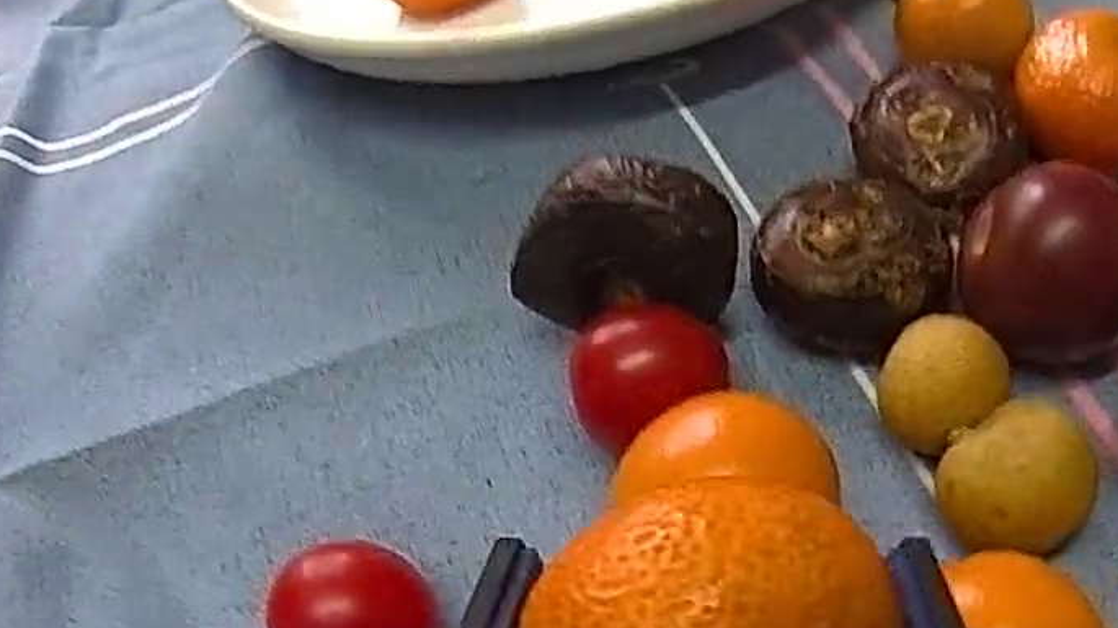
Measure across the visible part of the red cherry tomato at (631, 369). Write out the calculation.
Real span ≈ 2.9 cm
Opposite edges: (573, 406), (705, 325)
Apparent span = √((705 - 573)² + (406 - 325)²) = 155 px
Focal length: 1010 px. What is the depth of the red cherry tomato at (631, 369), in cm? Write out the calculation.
Distance from the camera = focal length · real span / apparent span = 1010 · 2.9 / 155 = 18.9 cm
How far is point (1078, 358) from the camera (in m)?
0.19
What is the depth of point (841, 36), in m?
0.27
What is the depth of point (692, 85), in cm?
26.8
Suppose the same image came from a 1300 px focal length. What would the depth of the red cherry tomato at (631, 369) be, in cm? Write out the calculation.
Distance from the camera = focal length · real span / apparent span = 1300 · 2.9 / 155 = 24.3 cm
